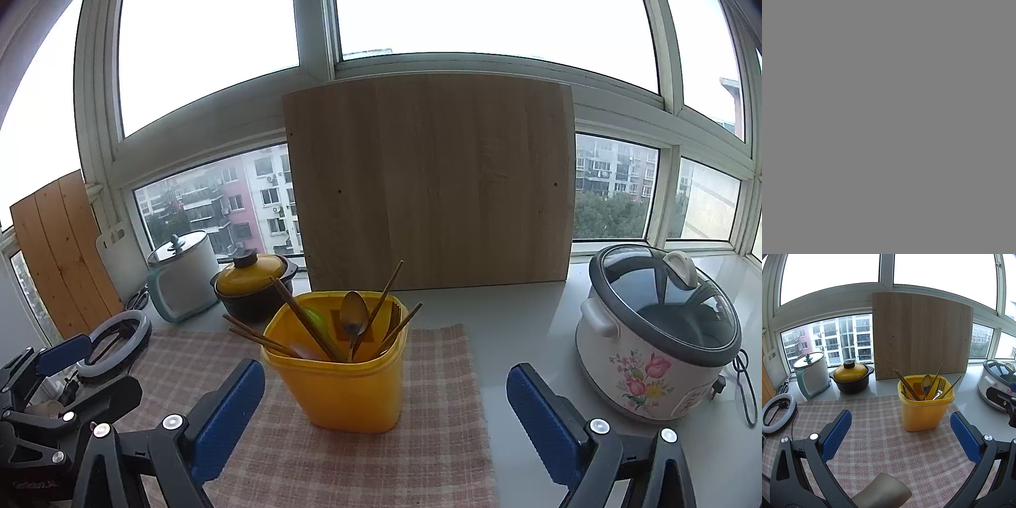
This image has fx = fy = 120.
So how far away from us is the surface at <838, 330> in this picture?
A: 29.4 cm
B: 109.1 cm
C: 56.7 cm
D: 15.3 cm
C
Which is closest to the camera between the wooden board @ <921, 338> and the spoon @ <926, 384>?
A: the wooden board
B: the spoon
B
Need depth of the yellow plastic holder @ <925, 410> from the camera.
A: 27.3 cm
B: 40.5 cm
A
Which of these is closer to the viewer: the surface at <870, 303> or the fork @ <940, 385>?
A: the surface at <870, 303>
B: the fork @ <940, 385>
B
